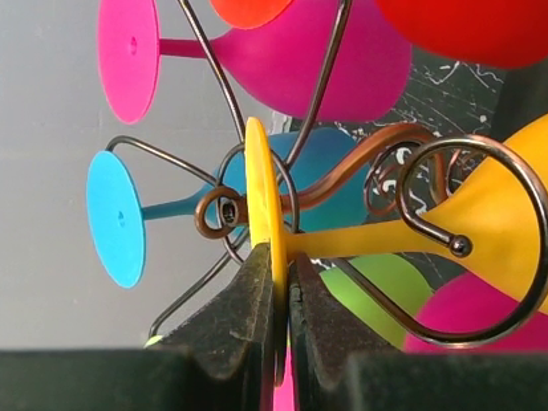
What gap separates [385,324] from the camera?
30.3cm

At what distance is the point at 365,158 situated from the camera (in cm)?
24.7

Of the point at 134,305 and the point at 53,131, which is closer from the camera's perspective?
the point at 53,131

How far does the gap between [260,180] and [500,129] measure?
0.362 meters

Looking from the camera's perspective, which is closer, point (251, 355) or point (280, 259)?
point (251, 355)

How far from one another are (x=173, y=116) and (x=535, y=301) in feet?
1.818

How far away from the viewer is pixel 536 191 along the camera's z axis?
0.369 ft

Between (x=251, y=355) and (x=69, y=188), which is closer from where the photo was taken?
(x=251, y=355)

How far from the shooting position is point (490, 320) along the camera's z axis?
223 millimetres

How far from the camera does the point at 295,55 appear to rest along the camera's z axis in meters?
0.282

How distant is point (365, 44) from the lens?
0.293 m

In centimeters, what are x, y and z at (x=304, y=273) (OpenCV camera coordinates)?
(0.7, 1.5, 11.9)

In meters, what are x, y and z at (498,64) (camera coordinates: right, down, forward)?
(0.112, -0.070, 0.254)

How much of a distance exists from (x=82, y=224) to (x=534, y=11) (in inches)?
21.21

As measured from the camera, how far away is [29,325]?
648 mm

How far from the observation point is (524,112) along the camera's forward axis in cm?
42.0

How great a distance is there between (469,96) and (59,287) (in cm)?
51.8
